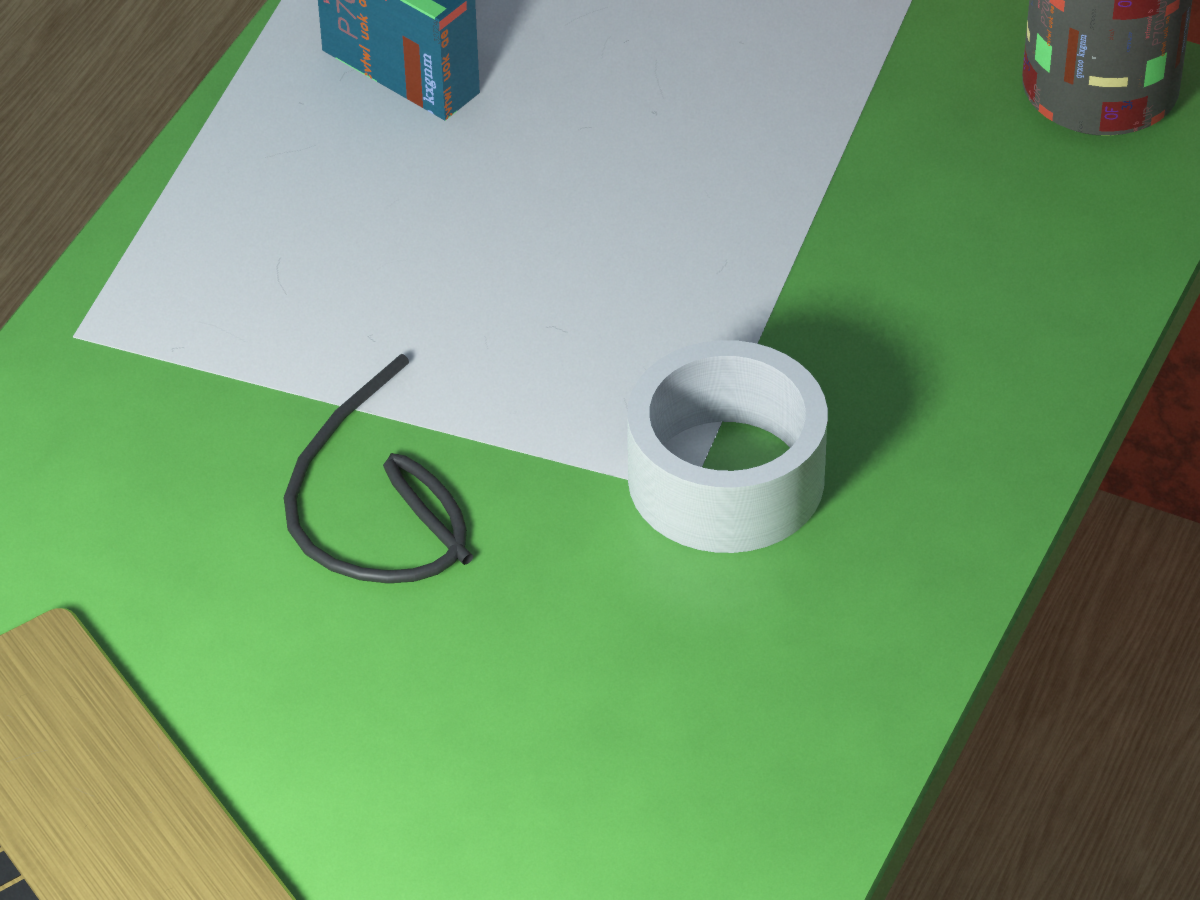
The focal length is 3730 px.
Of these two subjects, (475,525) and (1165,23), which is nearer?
(475,525)

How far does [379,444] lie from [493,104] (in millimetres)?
254

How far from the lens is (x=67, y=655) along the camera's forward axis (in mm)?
1764

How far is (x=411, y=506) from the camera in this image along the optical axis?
1.833 meters

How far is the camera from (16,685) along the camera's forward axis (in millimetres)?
1752

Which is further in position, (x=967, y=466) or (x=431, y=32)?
(x=431, y=32)

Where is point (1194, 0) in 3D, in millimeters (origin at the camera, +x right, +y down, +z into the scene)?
(397, -300, 2493)

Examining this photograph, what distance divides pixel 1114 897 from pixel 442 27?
3.110 ft

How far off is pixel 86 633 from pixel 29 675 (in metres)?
0.035

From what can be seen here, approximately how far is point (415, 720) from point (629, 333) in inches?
10.60

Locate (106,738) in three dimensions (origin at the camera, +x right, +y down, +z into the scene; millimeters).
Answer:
(-229, 134, 1730)

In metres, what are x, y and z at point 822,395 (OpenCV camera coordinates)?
(0.108, -0.027, 1.820)

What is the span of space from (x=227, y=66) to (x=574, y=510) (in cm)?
37.9

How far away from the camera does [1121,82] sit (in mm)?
1975

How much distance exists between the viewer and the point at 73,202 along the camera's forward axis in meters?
3.100

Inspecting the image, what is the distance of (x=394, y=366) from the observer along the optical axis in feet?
6.213

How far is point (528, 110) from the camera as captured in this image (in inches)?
79.89

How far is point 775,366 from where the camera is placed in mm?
1833

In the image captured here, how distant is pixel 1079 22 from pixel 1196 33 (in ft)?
1.917

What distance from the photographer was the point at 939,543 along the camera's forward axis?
1.819 meters
